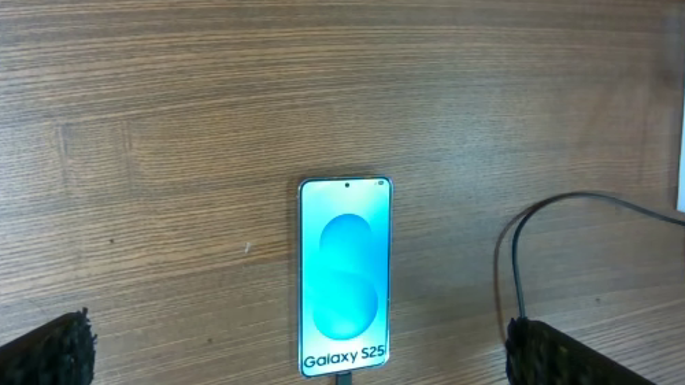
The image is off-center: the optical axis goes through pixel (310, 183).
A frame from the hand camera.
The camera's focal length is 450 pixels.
Can you work out the 3D position of the phone relative to the camera? Please use x right, y down, z forward and give the numbers in millimetres. -> (24, 14, 311)
